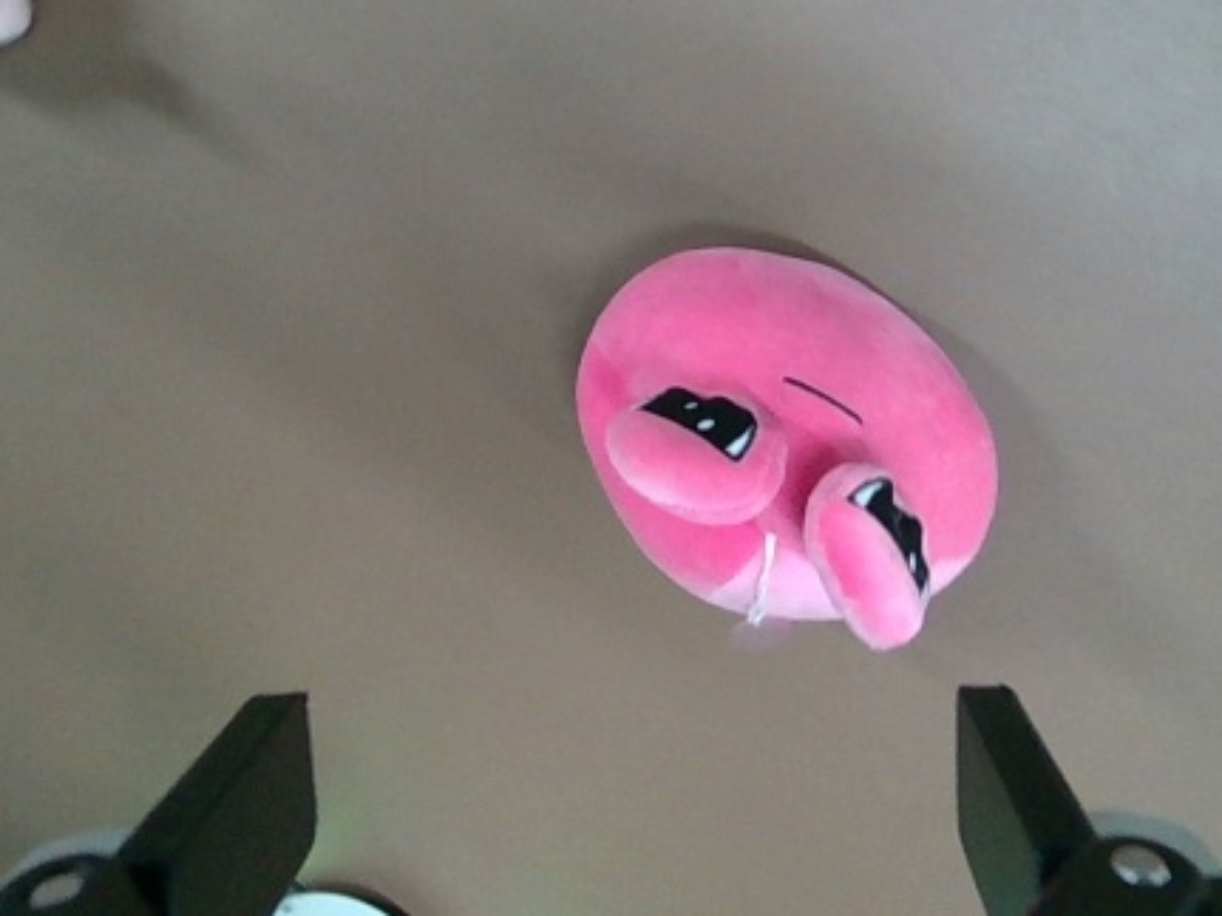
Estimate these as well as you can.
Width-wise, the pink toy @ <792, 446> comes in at 0.187 metres.
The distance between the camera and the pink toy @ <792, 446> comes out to 0.401 metres.
